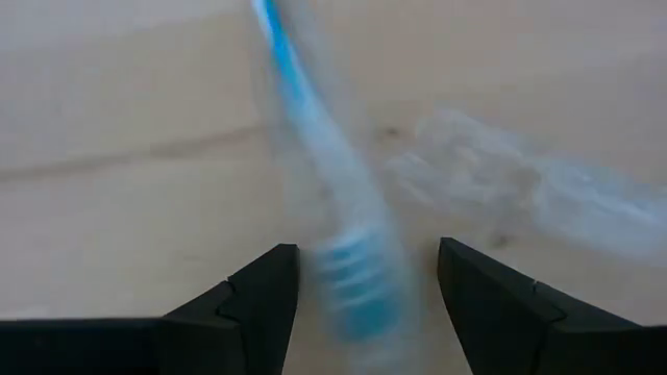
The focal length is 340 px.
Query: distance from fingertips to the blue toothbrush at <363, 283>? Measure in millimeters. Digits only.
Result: 11
